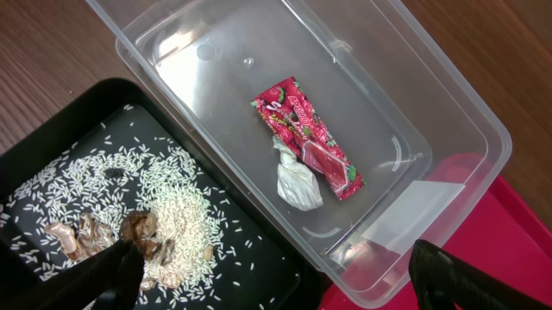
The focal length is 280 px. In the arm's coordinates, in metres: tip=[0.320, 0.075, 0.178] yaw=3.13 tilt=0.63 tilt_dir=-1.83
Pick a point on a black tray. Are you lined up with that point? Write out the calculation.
Black tray: pixel (282, 279)
Where the gripper would land if it went straight down: (242, 217)
Error right in the image ≈ 0.042 m
Error up in the image ≈ -0.061 m
Image right, in the arm's axes = (cos(yaw), sin(yaw)) = (cos(3.13), sin(3.13)) = (-1.000, 0.012)
Image up, in the arm's axes = (-sin(yaw), cos(yaw)) = (-0.012, -1.000)
Move = error right · image right + error up · image up = 0.042 · (-1.000, 0.012) + (-0.061) · (-0.012, -1.000) = (-0.041, 0.062) m
Target = tip + move = (0.320, 0.075) + (-0.041, 0.062) = (0.279, 0.137) m
Length of the move = √((-0.041)² + 0.062²) = 0.074 m
Lined up (within 0.02 m)? 0.074 ≥ 0.02, so no
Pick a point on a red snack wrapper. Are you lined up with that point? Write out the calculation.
Red snack wrapper: pixel (282, 104)
Where the gripper would land if it went straight down: (242, 217)
Error right in the image ≈ 0.036 m
Error up in the image ≈ 0.111 m
Image right, in the arm's axes = (cos(yaw), sin(yaw)) = (cos(3.13), sin(3.13)) = (-1.000, 0.012)
Image up, in the arm's axes = (-sin(yaw), cos(yaw)) = (-0.012, -1.000)
Move = error right · image right + error up · image up = 0.036 · (-1.000, 0.012) + 0.111 · (-0.012, -1.000) = (-0.037, -0.111) m
Target = tip + move = (0.320, 0.075) + (-0.037, -0.111) = (0.283, -0.036) m
Length of the move = √((-0.037)² + (-0.111)²) = 0.117 m
Lined up (within 0.02 m)? 0.117 ≥ 0.02, so no
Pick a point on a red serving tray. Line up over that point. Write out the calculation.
Red serving tray: pixel (501, 240)
Where the gripper would land if it went straight down: (242, 217)
Error right in the image ≈ 0.303 m
Error up in the image ≈ -0.028 m
Image right, in the arm's axes = (cos(yaw), sin(yaw)) = (cos(3.13), sin(3.13)) = (-1.000, 0.012)
Image up, in the arm's axes = (-sin(yaw), cos(yaw)) = (-0.012, -1.000)
Move = error right · image right + error up · image up = 0.303 · (-1.000, 0.012) + (-0.028) · (-0.012, -1.000) = (-0.303, 0.032) m
Target = tip + move = (0.320, 0.075) + (-0.303, 0.032) = (0.017, 0.107) m
Length of the move = √((-0.303)² + 0.032²) = 0.305 m
Lined up before the move (within 0.02 m)? 0.305 ≥ 0.02, so no
